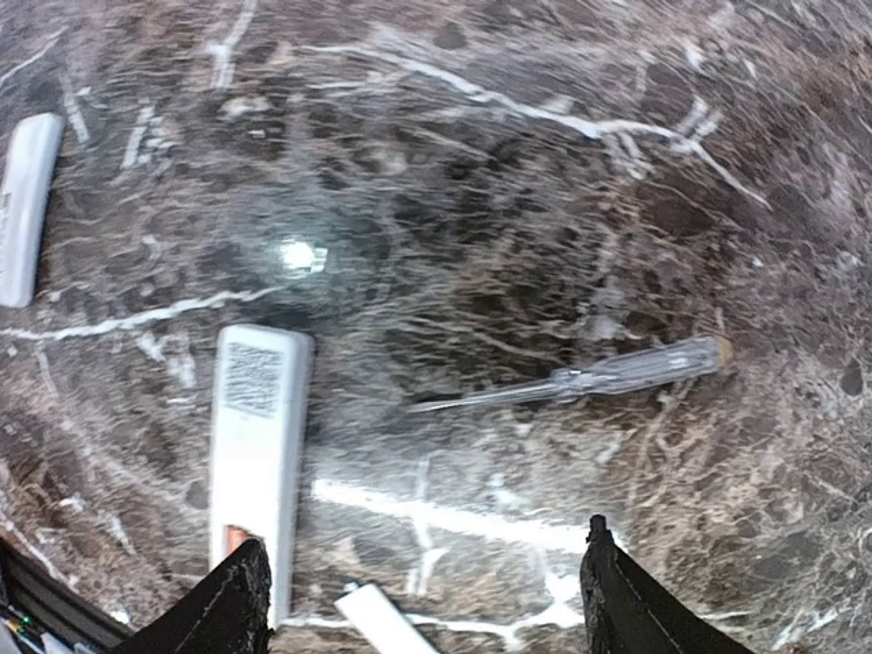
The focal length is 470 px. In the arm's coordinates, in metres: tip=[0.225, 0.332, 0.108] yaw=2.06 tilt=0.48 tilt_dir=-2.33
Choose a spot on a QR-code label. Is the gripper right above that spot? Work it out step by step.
QR-code label: at (252, 378)
Where the gripper would land: (463, 454)
Gap right in the picture: about -0.083 m
Gap up in the picture: about 0.033 m
Picture right, in the arm's axes = (cos(yaw), sin(yaw)) = (cos(2.06), sin(2.06)) = (-0.470, 0.883)
Picture up, in the arm's axes = (-sin(yaw), cos(yaw)) = (-0.883, -0.470)
Move = gap right * picture right + gap up * picture up = -0.083 * (-0.470, 0.883) + 0.033 * (-0.883, -0.470) = (0.010, -0.089) m
Goal = tip + move = (0.225, 0.332) + (0.010, -0.089) = (0.235, 0.243) m
Distance to move = sqrt(0.010^2 + (-0.089)^2) = 0.090 m
Lined up (within 0.02 m)? 0.090 >= 0.02, so no
